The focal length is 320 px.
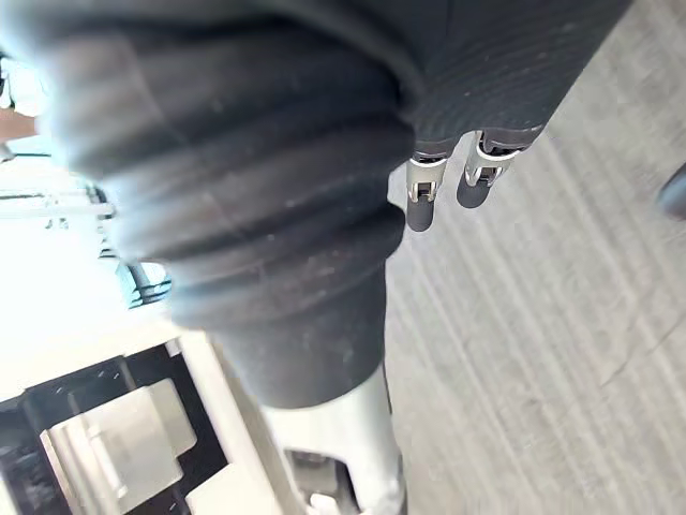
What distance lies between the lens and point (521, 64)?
7.6 cm

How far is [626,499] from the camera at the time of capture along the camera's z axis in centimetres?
49.2

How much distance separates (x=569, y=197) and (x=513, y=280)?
0.465 feet

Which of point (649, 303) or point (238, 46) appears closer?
point (238, 46)

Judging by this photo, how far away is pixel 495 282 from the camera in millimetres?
538

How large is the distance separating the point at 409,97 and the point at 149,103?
44 mm

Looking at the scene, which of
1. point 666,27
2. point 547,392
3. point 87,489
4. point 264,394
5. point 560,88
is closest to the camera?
point 264,394

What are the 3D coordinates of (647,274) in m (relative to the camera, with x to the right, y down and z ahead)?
(0.402, 0.005, 0.415)

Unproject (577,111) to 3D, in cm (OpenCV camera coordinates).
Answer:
(31.3, -20.6, 41.9)

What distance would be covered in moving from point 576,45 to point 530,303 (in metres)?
0.518

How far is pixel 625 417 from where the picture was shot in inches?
18.47

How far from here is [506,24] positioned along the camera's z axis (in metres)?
0.060

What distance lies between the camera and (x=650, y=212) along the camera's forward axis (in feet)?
1.311

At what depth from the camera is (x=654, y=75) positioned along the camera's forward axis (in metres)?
0.365

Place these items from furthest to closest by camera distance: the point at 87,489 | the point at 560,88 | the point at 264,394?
the point at 87,489, the point at 560,88, the point at 264,394

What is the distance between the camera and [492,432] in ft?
2.014

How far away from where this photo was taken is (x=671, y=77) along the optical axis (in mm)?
356

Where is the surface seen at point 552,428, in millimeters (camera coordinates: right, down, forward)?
(362, 264, 541)

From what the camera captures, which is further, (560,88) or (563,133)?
(563,133)

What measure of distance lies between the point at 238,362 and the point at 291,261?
0.072 ft

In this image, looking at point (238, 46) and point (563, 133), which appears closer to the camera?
point (238, 46)

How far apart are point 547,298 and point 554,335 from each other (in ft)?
0.194

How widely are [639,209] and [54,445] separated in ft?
4.305
